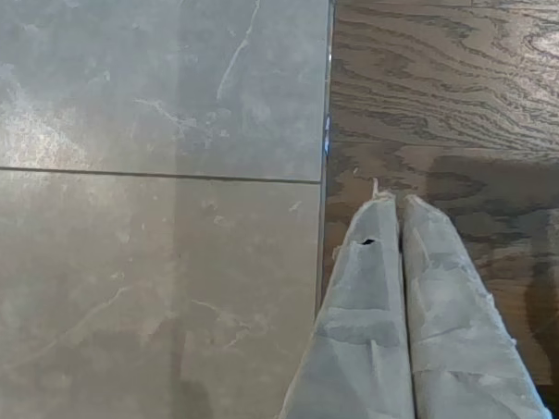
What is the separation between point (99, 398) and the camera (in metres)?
0.58

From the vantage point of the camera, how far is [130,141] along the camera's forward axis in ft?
1.87

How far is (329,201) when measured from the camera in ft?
1.80

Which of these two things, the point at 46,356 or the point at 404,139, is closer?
the point at 404,139

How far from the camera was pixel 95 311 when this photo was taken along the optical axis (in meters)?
0.58

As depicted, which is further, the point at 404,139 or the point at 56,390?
the point at 56,390

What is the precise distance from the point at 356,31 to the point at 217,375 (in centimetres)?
34.6

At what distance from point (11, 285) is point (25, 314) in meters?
0.03

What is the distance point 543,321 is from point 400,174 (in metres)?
0.19

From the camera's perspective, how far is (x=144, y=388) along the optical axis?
1.874 feet

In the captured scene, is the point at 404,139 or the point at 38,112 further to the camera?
the point at 38,112

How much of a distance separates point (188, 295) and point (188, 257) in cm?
3.6

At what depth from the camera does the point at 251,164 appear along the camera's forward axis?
55.6cm

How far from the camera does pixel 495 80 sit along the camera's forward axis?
52.4 cm

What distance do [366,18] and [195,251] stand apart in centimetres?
26.5

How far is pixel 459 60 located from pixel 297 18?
0.15m

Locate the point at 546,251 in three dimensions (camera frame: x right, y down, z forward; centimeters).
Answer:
(24.9, 3.8, 52.1)

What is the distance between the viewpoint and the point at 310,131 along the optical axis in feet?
1.80

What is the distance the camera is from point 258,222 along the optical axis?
555 mm

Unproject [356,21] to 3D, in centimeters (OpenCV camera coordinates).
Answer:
(7.3, -17.0, 54.1)

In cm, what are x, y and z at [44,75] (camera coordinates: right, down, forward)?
(-21.4, -12.3, 58.0)
